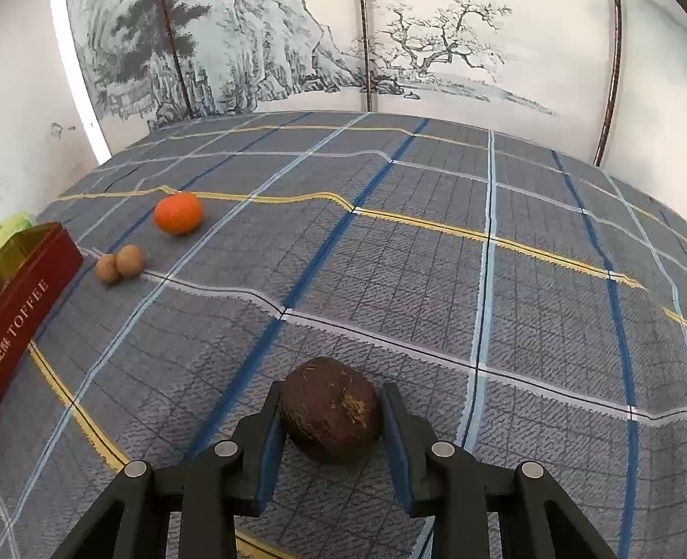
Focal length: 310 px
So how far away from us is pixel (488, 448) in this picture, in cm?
I'd estimate 10.3 cm.
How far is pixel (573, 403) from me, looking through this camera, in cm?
Roughly 11.1 cm.
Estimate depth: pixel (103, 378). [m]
Looks like 0.133 m.
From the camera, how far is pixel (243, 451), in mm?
That's 71 mm.
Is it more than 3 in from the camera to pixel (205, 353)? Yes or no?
Yes
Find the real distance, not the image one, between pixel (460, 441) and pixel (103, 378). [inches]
Estimated: 7.6 in.
